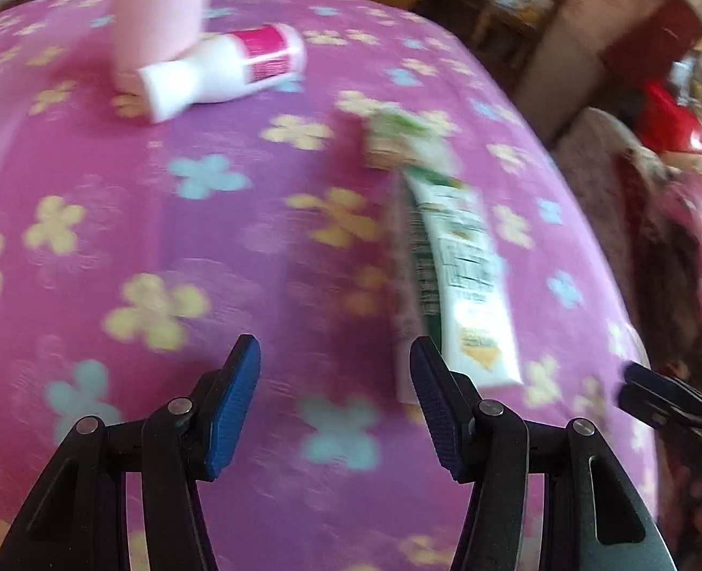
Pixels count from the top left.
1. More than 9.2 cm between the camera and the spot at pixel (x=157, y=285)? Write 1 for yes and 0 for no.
1
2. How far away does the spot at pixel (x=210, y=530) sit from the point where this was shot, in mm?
About 96 mm from the camera.
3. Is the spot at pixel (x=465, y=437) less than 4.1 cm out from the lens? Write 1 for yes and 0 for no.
0
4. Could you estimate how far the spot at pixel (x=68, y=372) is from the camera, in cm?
That's 9.9 cm.
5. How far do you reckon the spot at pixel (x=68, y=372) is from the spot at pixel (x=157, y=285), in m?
Roughly 0.059 m in a straight line.
